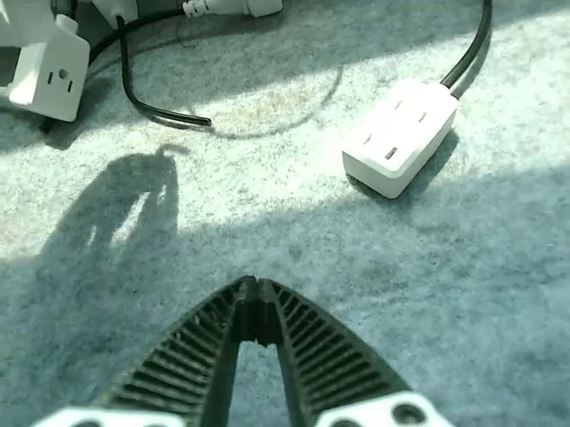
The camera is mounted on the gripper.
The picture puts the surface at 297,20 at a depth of 248 mm.
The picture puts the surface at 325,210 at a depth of 179 mm.
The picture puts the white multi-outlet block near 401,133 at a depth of 165 mm.
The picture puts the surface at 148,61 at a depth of 261 mm.
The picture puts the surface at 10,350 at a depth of 181 mm.
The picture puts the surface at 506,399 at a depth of 130 mm.
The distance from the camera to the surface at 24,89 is 219 mm.
